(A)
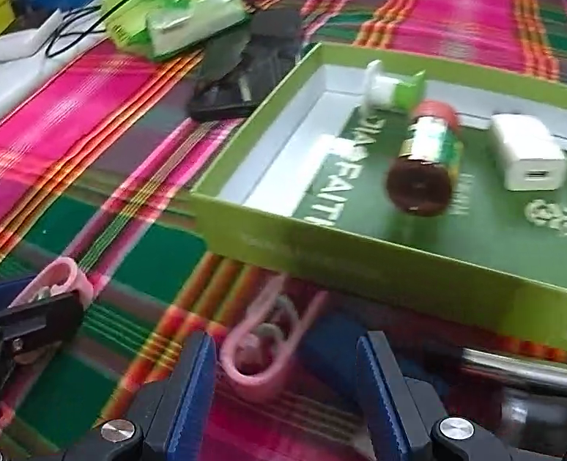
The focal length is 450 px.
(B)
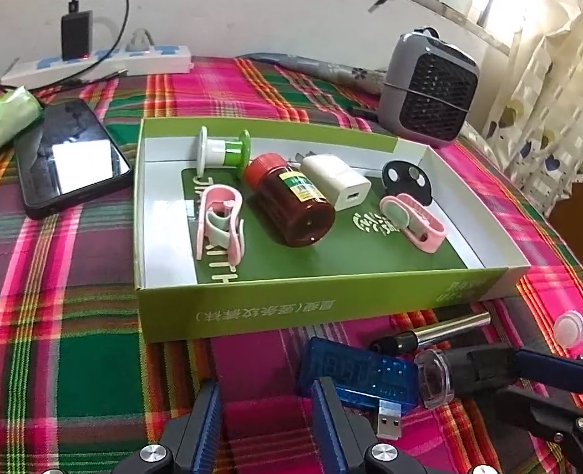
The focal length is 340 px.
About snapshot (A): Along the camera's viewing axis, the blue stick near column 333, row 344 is 0.149 m out.
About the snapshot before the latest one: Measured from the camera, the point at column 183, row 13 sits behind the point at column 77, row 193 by 0.069 m.
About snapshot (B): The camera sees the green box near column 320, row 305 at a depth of 0.144 m.
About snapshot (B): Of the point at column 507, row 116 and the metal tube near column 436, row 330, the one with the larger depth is the point at column 507, row 116.
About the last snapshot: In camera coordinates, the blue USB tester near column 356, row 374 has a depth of 0.128 m.
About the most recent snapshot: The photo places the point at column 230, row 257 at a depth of 0.167 m.
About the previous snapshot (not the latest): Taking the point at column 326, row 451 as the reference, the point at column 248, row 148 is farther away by 0.071 m.
